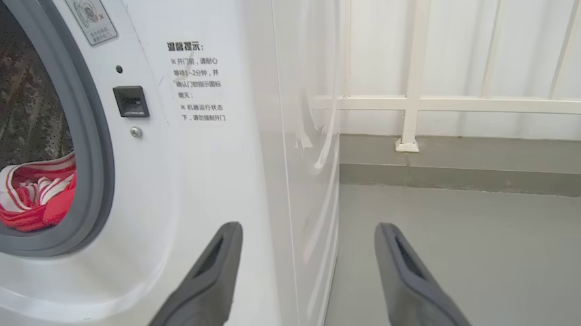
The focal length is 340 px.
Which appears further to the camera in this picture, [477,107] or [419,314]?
[477,107]

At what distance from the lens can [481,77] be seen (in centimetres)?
113.0

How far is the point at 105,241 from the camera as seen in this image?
323mm

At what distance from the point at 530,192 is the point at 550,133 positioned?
32.8 centimetres

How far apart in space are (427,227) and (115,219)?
0.788 metres

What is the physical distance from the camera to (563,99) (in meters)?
1.067

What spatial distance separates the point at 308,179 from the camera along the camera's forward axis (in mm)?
363

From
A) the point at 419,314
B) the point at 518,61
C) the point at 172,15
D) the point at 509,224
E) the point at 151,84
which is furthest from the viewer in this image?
the point at 518,61

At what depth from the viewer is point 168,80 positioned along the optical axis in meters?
0.212

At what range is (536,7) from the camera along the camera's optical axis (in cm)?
102.1

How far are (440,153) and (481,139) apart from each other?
0.664 feet

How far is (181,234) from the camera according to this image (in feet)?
0.879

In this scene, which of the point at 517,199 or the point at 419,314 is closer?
the point at 419,314

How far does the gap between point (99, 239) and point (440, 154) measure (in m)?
1.072

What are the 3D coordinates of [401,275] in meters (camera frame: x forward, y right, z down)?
(0.082, 0.028, 0.029)

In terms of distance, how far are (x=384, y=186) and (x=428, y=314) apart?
1075 mm

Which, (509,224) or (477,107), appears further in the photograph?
(477,107)

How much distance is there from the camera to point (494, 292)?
65.2 centimetres

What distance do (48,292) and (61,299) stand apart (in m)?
0.019

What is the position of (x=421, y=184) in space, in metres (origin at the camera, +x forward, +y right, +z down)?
(1.078, 0.425, 0.070)

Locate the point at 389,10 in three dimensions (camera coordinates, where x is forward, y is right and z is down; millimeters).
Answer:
(1122, 313, -485)

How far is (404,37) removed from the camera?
1135 millimetres

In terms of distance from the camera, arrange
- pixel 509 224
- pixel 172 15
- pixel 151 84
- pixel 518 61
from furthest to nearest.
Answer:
pixel 518 61 > pixel 509 224 > pixel 151 84 > pixel 172 15
